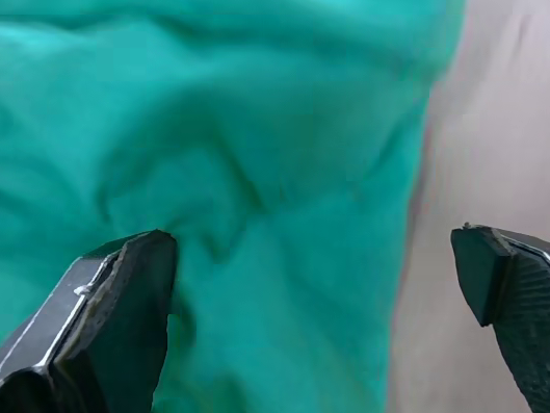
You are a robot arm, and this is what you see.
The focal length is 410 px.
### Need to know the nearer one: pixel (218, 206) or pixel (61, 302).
pixel (61, 302)

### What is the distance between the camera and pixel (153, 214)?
100 mm

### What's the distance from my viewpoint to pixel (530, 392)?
76 mm

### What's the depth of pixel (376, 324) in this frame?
110 mm

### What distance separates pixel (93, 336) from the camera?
61 mm

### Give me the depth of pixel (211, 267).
102 mm

